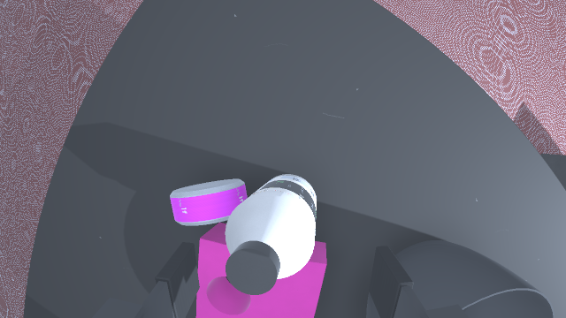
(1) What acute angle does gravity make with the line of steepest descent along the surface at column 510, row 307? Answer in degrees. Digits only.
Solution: 4
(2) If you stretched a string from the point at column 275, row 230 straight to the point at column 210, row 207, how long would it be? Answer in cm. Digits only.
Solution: 11
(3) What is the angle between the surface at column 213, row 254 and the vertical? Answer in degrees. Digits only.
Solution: 90
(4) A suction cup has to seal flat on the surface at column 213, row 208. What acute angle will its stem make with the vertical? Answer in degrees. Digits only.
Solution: 28
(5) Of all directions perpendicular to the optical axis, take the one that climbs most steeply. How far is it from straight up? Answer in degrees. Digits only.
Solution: 82
